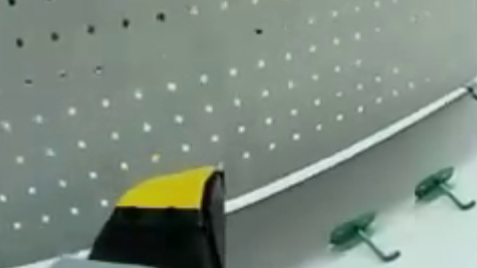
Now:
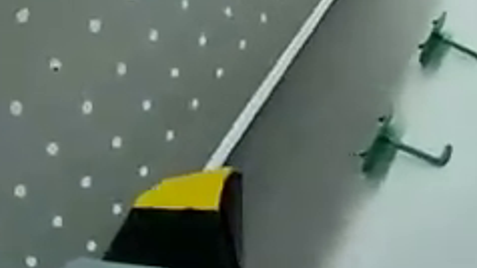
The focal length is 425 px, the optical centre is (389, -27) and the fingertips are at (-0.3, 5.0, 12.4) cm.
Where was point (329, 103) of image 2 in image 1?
[339, 200]
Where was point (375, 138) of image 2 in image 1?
[352, 226]
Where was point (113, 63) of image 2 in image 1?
[203, 103]
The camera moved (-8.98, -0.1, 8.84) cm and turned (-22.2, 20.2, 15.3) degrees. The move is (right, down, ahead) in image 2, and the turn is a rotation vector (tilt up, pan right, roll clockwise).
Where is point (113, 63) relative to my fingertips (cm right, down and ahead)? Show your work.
Match in image 1: (203, 103)
Lens distortion: too large to triangulate
Depth ≈ 15.7 cm
Right of the camera ≈ -12.3 cm
Down from the camera ≈ 4.0 cm
Offset = (right, down, depth) - fingertips = (-12.3, 4.0, 15.7) - (-0.3, 5.0, 12.4) = (-12.0, -1.0, 3.3) cm
Would the fingertips close on that exact spot? no
